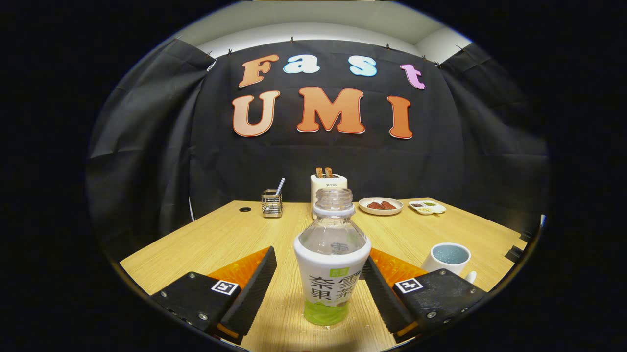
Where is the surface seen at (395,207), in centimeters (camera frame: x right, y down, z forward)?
(33.9, 12.6, 63.4)

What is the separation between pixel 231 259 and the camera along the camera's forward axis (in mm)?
285

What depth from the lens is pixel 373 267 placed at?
0.10m

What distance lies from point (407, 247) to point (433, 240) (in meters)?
0.10

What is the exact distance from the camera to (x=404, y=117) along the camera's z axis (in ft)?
2.58

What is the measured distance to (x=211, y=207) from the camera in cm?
81.5

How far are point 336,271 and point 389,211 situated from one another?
0.55 meters

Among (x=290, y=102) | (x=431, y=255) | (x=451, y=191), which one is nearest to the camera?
(x=431, y=255)

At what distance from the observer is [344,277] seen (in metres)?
0.10

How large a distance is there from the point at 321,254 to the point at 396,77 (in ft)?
3.95

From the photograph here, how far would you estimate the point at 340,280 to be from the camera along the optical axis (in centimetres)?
10.6

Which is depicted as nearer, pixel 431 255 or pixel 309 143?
pixel 431 255

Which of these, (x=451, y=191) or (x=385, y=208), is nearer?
(x=385, y=208)

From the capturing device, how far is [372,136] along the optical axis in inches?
31.05

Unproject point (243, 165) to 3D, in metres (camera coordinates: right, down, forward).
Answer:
(-0.403, -0.102, 0.803)

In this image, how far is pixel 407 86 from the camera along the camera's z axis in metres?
0.76

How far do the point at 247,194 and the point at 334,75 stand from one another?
0.94m

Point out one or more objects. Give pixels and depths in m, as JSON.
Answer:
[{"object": "uncapped bottle", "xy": [332, 264], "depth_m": 0.100}]
